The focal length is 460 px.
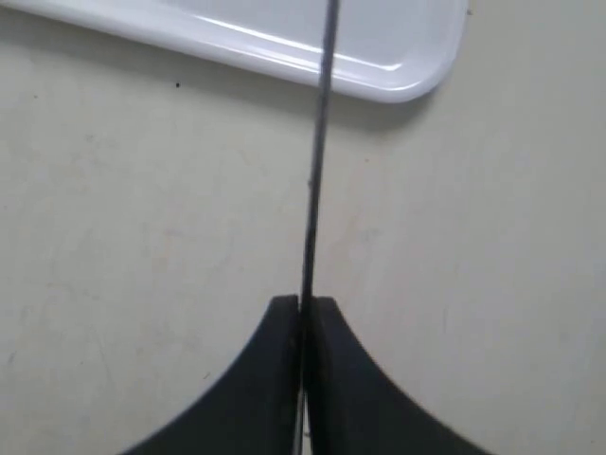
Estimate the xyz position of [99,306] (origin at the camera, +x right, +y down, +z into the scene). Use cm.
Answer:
(-8.9, 4.4, 20.8)

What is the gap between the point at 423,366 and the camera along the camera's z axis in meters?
0.234

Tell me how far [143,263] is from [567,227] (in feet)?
0.686

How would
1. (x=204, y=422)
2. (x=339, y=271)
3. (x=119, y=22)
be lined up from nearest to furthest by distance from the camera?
(x=204, y=422), (x=119, y=22), (x=339, y=271)

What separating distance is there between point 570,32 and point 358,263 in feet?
0.504

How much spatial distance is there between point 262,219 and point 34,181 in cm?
9.8

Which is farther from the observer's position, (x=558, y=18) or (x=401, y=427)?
(x=558, y=18)

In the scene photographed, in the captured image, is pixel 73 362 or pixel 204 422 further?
pixel 73 362

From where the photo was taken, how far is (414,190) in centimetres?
22.6

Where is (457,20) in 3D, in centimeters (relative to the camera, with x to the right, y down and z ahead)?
(7.2, -8.5, 21.6)

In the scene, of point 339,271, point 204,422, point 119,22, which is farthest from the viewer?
point 339,271

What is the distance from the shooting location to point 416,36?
0.711 ft

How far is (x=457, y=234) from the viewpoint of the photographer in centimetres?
23.1

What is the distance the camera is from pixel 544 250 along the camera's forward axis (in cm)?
23.9

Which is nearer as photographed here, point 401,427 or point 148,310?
point 401,427

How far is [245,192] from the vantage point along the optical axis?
0.213m

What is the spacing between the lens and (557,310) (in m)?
0.243

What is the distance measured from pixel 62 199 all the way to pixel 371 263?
142 millimetres

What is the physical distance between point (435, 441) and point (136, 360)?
0.592ft

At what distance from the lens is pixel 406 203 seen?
0.226m

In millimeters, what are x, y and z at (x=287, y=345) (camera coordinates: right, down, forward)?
(-3, 27, 90)

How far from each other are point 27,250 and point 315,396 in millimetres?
166

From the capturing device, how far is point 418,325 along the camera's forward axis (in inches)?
9.14
